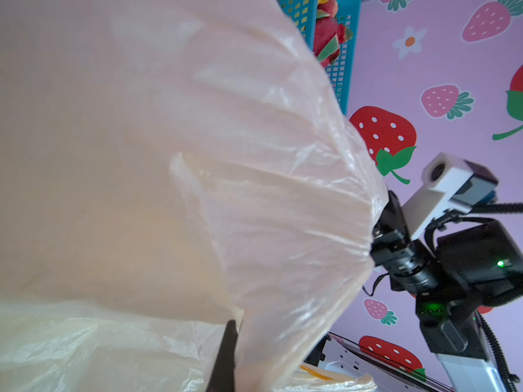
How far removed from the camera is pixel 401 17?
1.939 feet

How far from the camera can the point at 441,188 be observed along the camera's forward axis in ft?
0.783

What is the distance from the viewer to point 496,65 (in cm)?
52.7

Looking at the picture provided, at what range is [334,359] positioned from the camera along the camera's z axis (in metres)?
0.489

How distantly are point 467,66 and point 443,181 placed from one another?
488 millimetres

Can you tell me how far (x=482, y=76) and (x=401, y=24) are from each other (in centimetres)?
20.9

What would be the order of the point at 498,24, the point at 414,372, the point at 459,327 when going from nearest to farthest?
the point at 459,327, the point at 498,24, the point at 414,372

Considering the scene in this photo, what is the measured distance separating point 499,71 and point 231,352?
741 mm

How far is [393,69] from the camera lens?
2.016 feet

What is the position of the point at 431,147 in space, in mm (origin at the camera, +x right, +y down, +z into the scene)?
(422, -113, 600)

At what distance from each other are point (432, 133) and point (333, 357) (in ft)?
1.820

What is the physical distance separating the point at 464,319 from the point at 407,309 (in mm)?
488

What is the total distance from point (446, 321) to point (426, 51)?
1.871 ft

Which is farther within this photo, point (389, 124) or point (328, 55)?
point (389, 124)

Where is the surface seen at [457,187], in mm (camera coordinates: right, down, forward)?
(188, -7, 234)

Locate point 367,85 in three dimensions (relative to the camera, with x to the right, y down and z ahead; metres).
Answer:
(0.286, -0.283, 0.650)

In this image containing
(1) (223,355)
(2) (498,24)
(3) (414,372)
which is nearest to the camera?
(1) (223,355)

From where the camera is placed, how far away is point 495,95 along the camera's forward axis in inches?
21.07

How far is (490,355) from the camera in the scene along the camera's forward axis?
0.293 m

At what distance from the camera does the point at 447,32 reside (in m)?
0.557

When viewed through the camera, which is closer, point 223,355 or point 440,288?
point 223,355

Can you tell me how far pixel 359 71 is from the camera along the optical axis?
0.652 m
